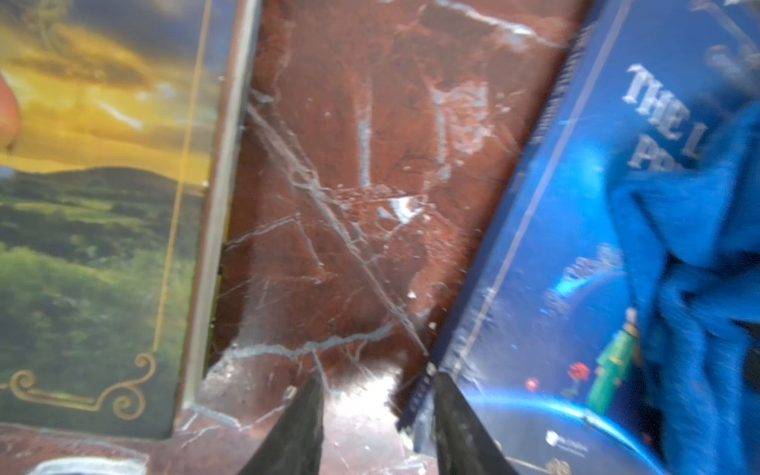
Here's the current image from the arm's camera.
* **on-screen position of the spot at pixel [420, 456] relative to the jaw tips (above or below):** below
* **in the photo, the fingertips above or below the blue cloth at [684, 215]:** below
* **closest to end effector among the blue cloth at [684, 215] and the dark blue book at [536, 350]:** the dark blue book
